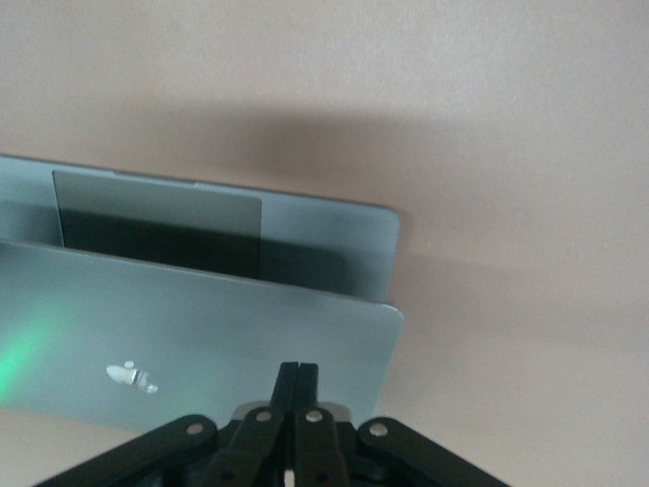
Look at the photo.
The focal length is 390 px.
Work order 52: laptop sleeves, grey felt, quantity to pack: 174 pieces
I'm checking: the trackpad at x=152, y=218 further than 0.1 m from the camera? Yes.
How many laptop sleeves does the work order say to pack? 174 pieces
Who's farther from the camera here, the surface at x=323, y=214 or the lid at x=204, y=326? Depth comparison of the surface at x=323, y=214 and the lid at x=204, y=326: the farther is the surface at x=323, y=214.
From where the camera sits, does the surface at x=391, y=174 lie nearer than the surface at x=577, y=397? Yes.
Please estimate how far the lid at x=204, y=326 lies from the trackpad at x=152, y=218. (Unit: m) The estimated distance from the trackpad at x=152, y=218 to the lid at x=204, y=326 is 0.093 m.
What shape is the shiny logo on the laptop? It is shaped like an apple with a bite taken out of it.
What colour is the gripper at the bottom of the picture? The gripper is black.
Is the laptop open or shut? The laptop is partly open.
